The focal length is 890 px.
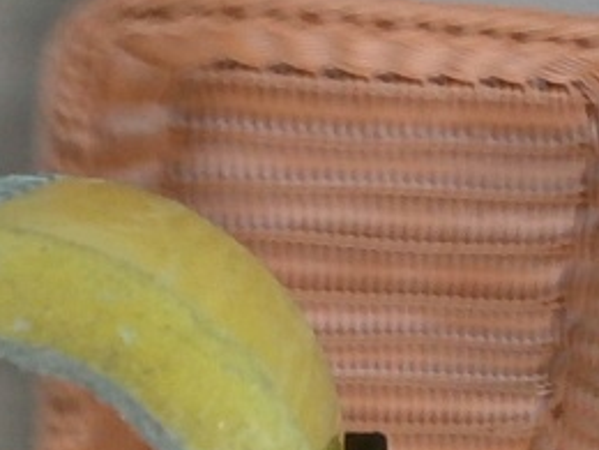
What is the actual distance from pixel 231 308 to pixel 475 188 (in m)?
0.236

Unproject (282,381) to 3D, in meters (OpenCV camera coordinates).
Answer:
(-0.002, 0.021, 0.125)

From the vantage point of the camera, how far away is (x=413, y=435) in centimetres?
38.4

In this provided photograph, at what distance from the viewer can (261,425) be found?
0.119 m

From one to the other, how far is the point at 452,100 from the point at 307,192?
2.59 inches

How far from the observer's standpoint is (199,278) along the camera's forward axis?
0.126m

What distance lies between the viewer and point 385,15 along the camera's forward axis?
28.0 cm

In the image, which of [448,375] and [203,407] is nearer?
[203,407]

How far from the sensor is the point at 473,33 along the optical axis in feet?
0.945

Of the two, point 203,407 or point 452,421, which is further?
point 452,421

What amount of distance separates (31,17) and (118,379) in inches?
9.13

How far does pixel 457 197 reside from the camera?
0.348 metres

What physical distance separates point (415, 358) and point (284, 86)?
0.415ft

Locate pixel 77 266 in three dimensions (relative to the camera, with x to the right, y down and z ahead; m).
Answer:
(-0.028, 0.005, 0.115)

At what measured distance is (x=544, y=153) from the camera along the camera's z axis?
344 millimetres

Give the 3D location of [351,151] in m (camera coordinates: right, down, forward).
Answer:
(0.020, -0.028, 0.339)

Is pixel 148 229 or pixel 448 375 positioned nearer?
pixel 148 229

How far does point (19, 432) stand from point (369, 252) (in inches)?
6.17

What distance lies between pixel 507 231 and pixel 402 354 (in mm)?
67

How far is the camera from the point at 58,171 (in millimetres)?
292

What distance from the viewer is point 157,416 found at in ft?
0.389
